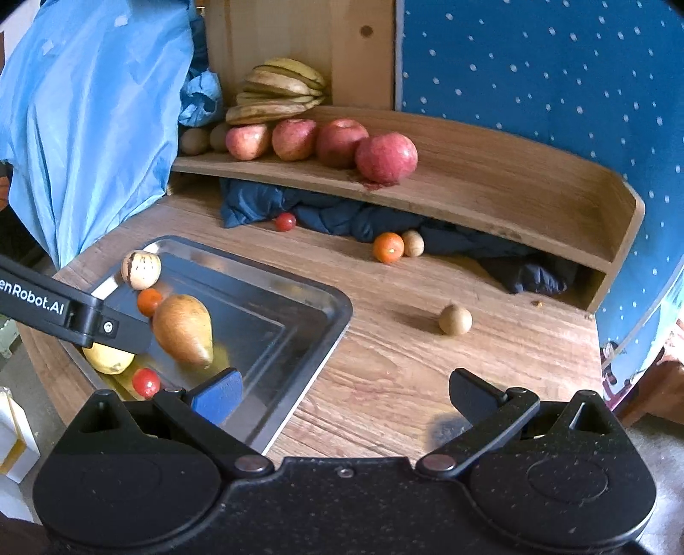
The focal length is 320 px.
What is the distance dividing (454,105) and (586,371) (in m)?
0.332

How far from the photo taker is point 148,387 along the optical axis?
21.5cm

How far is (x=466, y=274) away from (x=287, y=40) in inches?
16.69

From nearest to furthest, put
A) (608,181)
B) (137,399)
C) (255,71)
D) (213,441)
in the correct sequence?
1. (213,441)
2. (137,399)
3. (608,181)
4. (255,71)

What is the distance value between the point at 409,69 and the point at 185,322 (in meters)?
0.378

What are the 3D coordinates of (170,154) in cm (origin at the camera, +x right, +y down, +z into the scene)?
(-29.8, -23.7, 44.3)

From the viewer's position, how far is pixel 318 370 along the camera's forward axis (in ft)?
0.773

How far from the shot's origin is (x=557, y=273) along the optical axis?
0.945 ft

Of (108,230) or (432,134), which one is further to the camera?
(108,230)

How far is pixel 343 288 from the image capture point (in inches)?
12.68

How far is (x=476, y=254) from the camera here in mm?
341

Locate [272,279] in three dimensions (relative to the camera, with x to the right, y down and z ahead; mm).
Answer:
(-75, -14, 318)

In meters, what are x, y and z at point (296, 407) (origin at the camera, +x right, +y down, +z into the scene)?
(-0.037, 0.085, 0.225)

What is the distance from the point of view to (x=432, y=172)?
0.371 m

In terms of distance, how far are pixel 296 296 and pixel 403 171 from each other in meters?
0.176

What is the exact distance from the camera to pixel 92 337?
0.110 m

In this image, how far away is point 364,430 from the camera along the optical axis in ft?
0.699

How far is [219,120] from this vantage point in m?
0.458

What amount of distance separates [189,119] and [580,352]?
64.8cm

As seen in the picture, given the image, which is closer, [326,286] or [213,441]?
[213,441]

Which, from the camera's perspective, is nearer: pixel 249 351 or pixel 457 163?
pixel 249 351

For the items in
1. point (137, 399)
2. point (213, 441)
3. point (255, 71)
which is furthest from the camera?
point (255, 71)

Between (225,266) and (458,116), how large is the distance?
33.2 cm
